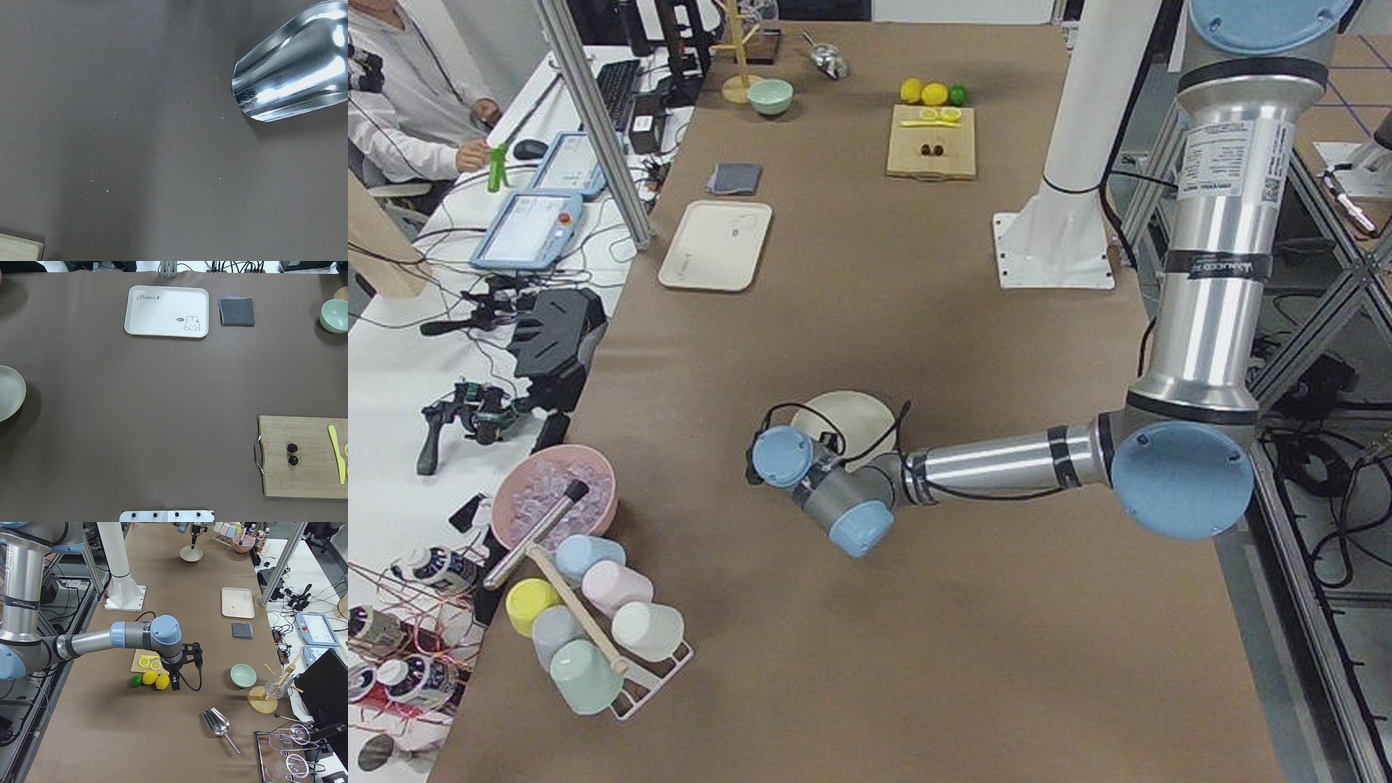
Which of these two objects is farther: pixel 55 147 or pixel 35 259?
pixel 55 147

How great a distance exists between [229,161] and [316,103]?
10.2 centimetres

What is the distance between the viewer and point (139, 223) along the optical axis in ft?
1.426

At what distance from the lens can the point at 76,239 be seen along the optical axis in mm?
434

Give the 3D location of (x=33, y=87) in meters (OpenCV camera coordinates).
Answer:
(-0.152, -0.046, 0.454)

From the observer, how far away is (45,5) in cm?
46.4

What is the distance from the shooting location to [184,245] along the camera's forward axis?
0.431 m

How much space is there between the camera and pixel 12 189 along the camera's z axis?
44.2cm

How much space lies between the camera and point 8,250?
419mm

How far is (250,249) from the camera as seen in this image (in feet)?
1.407

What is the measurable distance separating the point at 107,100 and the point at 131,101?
2.6 cm

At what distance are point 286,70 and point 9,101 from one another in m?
0.291

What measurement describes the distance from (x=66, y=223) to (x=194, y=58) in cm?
22.0

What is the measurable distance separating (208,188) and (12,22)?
0.916ft

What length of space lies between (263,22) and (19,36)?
10.37 inches

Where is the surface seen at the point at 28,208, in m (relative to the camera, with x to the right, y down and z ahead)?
(-0.153, 0.082, 0.439)

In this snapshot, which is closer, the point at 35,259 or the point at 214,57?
the point at 35,259

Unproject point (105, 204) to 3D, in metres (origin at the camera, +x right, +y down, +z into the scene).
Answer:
(-0.071, 0.077, 0.438)

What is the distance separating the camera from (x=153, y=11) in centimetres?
46.0

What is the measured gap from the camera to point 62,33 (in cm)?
46.0
